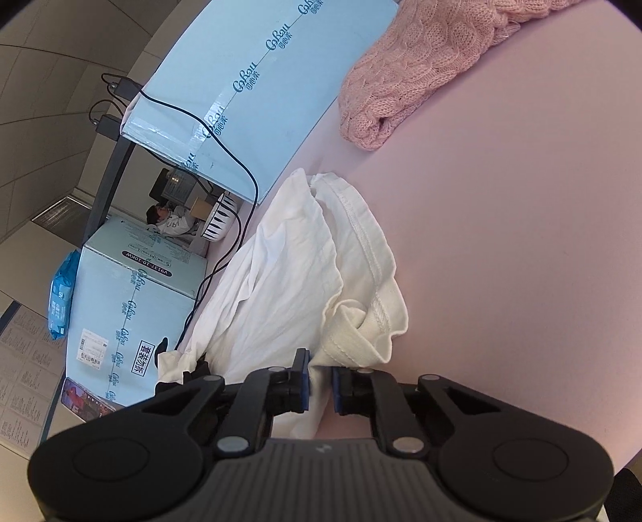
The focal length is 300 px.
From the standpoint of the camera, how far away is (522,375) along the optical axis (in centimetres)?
8.5

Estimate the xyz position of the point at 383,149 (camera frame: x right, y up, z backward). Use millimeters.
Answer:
(51, 113, -230)

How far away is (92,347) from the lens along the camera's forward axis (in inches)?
22.10

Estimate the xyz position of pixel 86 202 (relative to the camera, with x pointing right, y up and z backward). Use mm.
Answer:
(-3239, 1116, -3066)

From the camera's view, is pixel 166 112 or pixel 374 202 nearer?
pixel 374 202

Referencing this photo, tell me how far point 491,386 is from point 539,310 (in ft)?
0.109

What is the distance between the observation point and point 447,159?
0.161 meters

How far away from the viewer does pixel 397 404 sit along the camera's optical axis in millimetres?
74

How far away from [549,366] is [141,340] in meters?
0.718

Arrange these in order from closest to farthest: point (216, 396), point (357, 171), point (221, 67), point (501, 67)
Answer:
point (216, 396) → point (501, 67) → point (357, 171) → point (221, 67)

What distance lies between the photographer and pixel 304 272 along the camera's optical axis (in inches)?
8.40

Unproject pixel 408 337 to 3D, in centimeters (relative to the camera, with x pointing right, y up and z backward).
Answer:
(4.1, -2.5, -13.6)

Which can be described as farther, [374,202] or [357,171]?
[357,171]

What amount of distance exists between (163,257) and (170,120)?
32.0 cm

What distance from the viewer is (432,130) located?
0.184 meters

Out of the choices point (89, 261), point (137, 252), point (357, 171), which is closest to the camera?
point (357, 171)

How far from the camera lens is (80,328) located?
1.724 ft

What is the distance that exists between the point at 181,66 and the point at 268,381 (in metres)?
0.484

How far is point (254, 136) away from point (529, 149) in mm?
418

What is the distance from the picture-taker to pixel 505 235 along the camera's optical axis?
0.112 metres

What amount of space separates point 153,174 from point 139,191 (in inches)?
11.98

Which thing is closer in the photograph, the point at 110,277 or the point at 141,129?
the point at 141,129

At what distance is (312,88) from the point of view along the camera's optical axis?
0.413m
